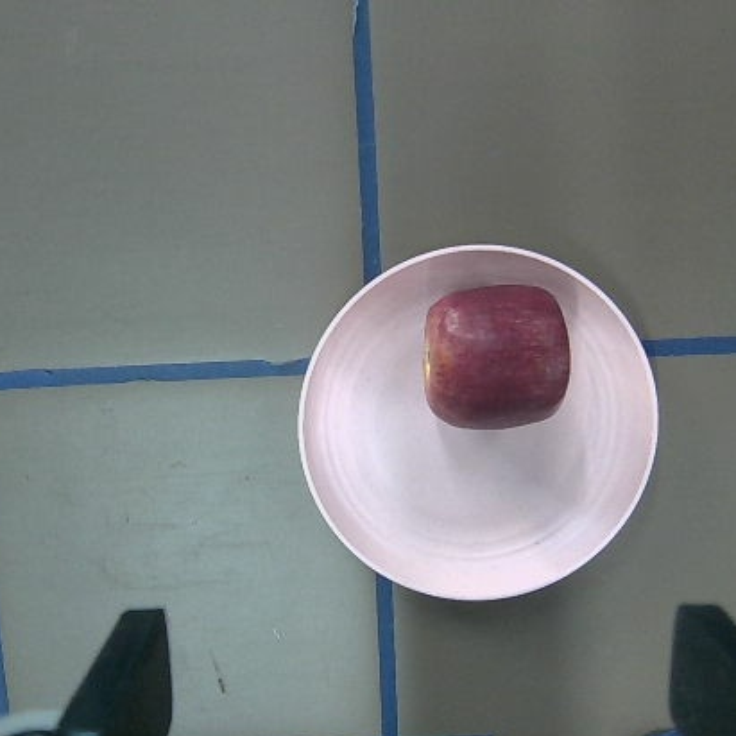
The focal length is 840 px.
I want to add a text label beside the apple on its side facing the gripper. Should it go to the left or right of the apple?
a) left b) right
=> a
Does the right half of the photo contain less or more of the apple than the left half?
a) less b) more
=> b
